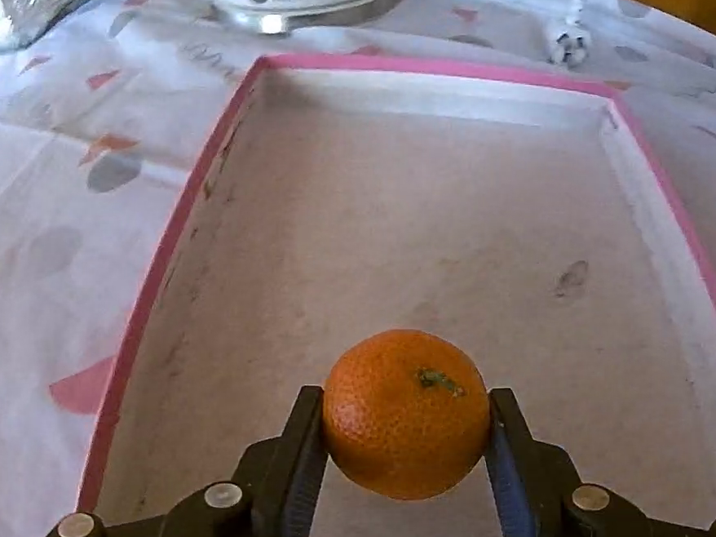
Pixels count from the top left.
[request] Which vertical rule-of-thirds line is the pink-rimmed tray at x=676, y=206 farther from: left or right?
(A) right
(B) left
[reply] B
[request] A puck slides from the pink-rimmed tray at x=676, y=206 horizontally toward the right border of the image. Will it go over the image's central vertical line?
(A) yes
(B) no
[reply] B
